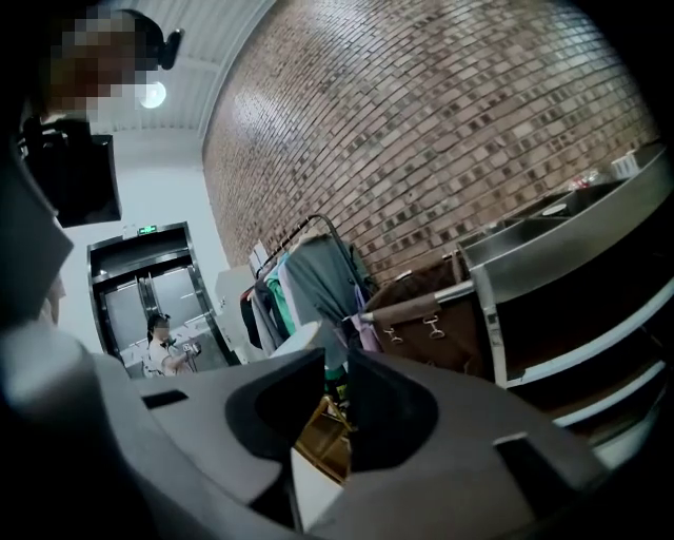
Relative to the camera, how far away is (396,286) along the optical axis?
0.648m

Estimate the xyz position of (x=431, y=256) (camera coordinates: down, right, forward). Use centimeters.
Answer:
(-5.2, 44.7, 69.0)

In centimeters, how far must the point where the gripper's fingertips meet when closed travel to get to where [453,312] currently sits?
28.1

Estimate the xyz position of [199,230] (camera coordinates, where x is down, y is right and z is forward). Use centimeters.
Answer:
(-73.2, -269.0, 249.7)

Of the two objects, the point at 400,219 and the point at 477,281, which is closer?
the point at 477,281

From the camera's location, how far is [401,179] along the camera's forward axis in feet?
2.206

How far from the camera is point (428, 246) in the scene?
2.258ft

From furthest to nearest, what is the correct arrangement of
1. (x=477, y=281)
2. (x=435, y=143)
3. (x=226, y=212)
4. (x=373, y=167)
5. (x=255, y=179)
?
1. (x=226, y=212)
2. (x=255, y=179)
3. (x=373, y=167)
4. (x=435, y=143)
5. (x=477, y=281)

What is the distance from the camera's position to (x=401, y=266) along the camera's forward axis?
79.4cm

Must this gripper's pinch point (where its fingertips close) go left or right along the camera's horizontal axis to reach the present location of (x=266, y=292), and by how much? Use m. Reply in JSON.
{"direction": "left", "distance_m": 0.412}

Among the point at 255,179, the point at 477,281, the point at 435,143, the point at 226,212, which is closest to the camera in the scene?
the point at 477,281

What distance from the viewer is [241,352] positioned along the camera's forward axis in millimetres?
2267

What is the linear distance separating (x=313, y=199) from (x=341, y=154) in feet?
1.146

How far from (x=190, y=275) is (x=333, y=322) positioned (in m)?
3.314

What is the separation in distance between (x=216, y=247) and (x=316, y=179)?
2776 millimetres

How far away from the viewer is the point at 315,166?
3.080 ft

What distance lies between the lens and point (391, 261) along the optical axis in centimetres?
82.2

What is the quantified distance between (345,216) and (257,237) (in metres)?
1.193

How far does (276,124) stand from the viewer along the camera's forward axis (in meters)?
1.043

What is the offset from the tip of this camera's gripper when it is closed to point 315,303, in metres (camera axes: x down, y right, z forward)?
(0.096, -0.084, 0.548)

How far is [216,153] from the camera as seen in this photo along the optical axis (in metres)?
2.038

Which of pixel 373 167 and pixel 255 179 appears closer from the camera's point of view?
pixel 373 167

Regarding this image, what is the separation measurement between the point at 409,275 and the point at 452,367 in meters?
0.442

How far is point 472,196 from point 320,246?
0.721 meters

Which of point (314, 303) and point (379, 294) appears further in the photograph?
point (314, 303)

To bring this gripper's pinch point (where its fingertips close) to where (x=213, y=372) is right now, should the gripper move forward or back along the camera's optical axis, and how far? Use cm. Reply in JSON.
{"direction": "back", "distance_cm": 5.4}

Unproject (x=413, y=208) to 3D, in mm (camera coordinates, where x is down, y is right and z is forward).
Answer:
(-280, 359, 681)
